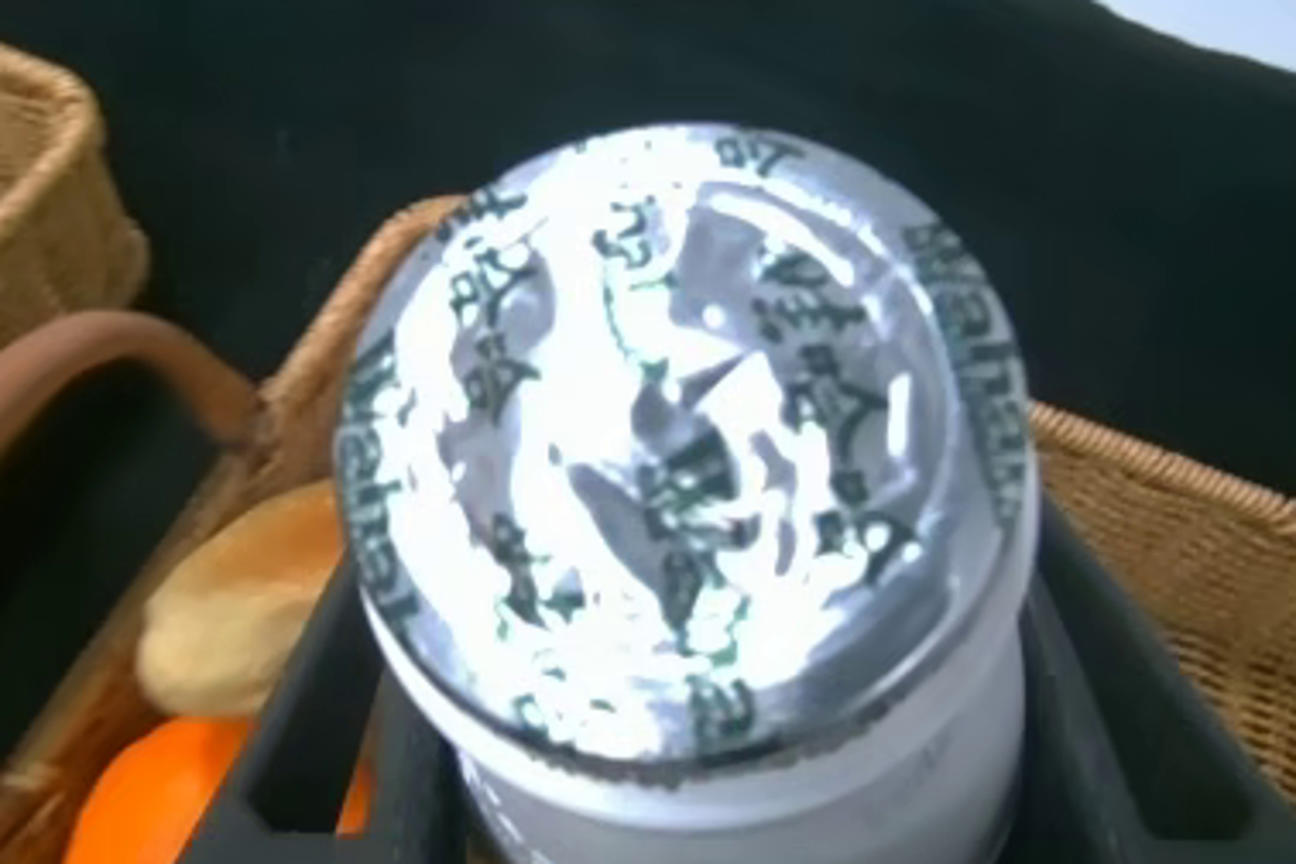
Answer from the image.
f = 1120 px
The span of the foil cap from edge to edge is 42 millimeters.
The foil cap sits 63 millimeters from the camera.
